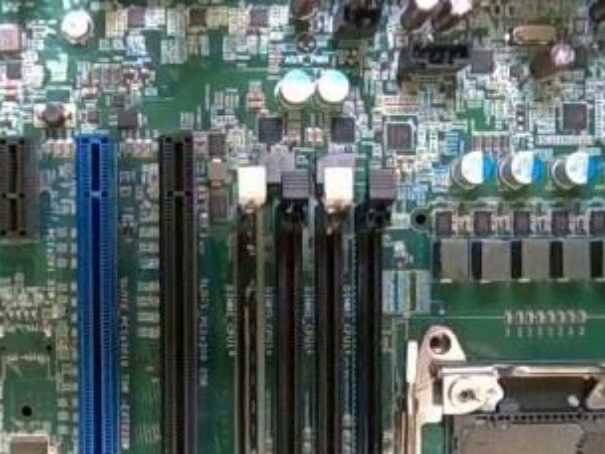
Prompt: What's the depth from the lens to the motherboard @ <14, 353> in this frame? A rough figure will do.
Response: 19cm.

